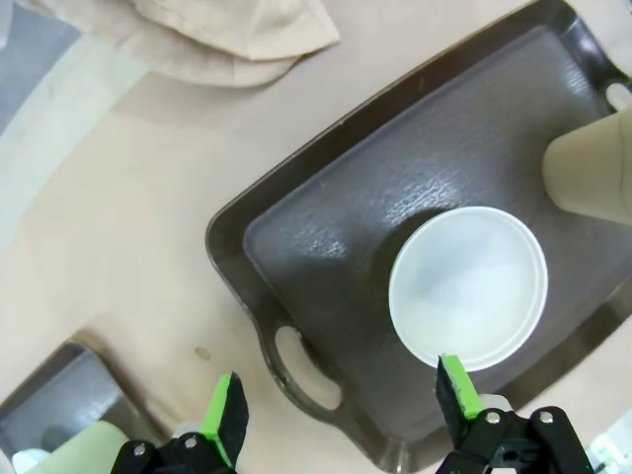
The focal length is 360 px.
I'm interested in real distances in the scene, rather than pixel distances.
Pixel [266, 374] and pixel [244, 162] sit about 17.9cm from each other.
Pixel [380, 167] has a depth from the camera of 27.0cm.
The straight-line distance between pixel [513, 41] and pixel [380, 167] is 17.8cm.
The straight-line distance between pixel [351, 73] and pixel [102, 159] is 22.0cm.
From where the picture was taken, pixel [351, 73] is about 26.0cm away.
Pixel [102, 159] has a depth from the camera of 26.6cm.
